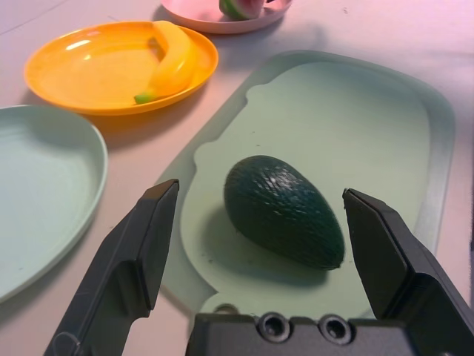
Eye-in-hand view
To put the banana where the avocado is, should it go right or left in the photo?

right

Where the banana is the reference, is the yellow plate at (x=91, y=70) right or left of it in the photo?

left

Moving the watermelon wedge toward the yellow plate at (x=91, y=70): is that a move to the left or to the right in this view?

left

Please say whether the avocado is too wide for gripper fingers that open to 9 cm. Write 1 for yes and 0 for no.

0

